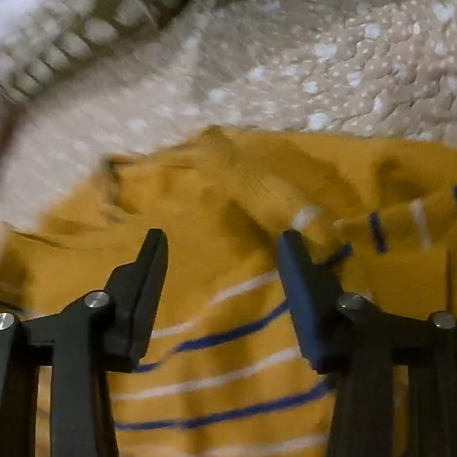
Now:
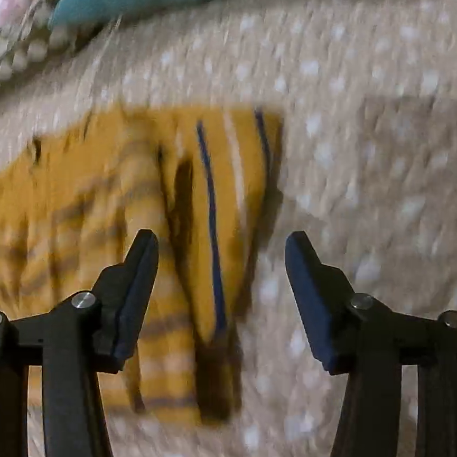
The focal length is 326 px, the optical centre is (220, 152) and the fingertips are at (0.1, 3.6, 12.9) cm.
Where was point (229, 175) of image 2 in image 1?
out of view
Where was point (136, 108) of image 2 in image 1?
[286, 123]
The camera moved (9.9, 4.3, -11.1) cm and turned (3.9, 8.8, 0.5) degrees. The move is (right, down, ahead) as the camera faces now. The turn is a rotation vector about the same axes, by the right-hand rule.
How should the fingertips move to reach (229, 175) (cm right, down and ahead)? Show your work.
Same point in image 1: out of view, so can't triangulate
Depth by eye ~ 21.1 cm
Right of the camera = (x - centre x) * depth / focal length = (229 - 220) * 21.1 / 326 = 0.6 cm
Down from the camera = (y - centre y) * depth / focal length = (175 - 152) * 21.1 / 326 = 1.5 cm
From the fingertips = (right, down, depth) - fingertips = (0.6, 1.5, 21.1) - (0.1, 3.6, 12.9) = (0.5, -2.1, 8.2) cm
Between the fingers? no
